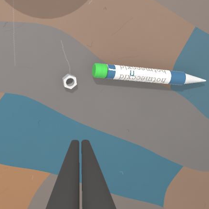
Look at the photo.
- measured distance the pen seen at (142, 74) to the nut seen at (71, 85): 5.5 centimeters
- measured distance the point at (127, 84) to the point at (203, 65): 6.7 centimeters
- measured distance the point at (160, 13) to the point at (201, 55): 5.2 centimeters
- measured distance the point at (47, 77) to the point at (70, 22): 4.4 centimeters
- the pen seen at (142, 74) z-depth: 28.5 centimeters
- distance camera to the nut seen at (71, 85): 27.9 centimeters
